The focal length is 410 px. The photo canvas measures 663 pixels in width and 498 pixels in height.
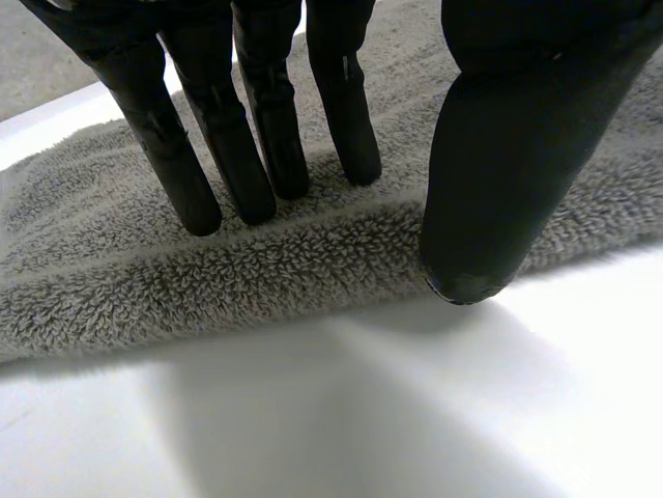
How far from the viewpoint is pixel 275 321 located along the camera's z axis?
158 millimetres

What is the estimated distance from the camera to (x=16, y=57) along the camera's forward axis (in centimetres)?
56.1

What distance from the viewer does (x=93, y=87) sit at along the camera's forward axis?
59.2 centimetres

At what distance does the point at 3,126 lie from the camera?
21.51 inches
